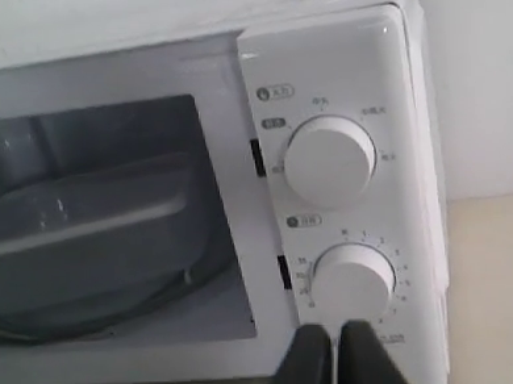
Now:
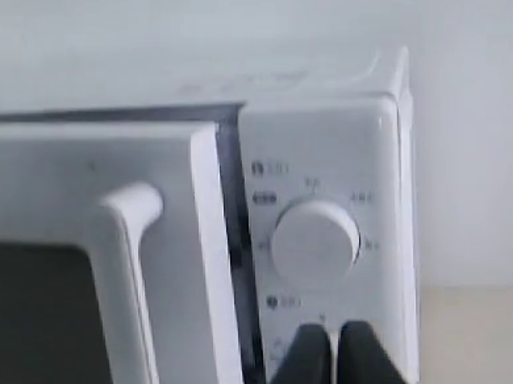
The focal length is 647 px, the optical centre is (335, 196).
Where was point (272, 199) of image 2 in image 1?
[282, 122]
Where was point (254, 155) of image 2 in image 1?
[258, 82]
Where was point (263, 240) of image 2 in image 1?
[277, 163]
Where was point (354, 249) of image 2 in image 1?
[370, 162]
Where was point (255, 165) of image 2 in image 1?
[260, 91]
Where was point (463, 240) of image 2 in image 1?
[486, 154]
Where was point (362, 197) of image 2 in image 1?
[374, 110]
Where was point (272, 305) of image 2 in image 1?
[293, 226]
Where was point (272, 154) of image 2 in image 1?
[277, 79]
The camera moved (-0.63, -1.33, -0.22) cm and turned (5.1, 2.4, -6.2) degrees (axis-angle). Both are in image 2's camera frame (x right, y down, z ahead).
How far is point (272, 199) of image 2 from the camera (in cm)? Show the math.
Match in image 1: (282, 122)
Lens distortion: small
With the camera's turn undone = (282, 122) rotated by (-5.1, -2.4, 6.2) degrees = (260, 173)
Shift in y = 173 - 199 = -26 px
Pixels from centre = 173 - 196 = -23 px
Depth = (focal length * move down - pixels from centre * move ahead) / shift = (647 * (-1.33) - (-23) * (-0.22)) / (-26) = (-860.51 - 5.06) / (-26) = -865.57 / (-26) = 33.3 cm
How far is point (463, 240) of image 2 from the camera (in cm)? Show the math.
Match in image 1: (486, 154)
Lens distortion: small
With the camera's turn undone = (486, 154) rotated by (-5.1, -2.4, 6.2) degrees = (458, 227)
Shift in y = 227 - 240 = -13 px
Pixels from centre = 227 - 196 = 31 px
Depth = (focal length * move down - pixels from centre * move ahead) / shift = (647 * (-1.33) - 31 * (-0.22)) / (-13) = (-860.51 - (-6.82)) / (-13) = -853.69 / (-13) = 65.7 cm
